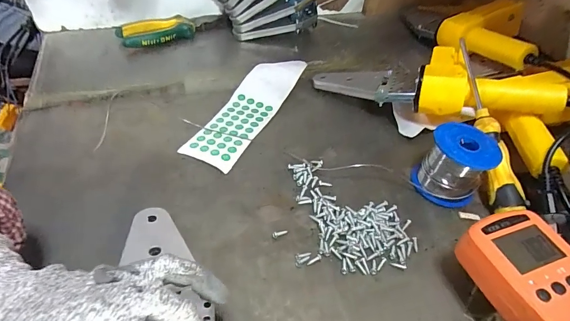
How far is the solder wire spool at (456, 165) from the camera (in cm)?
35.0
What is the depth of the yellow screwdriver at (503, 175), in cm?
37.9
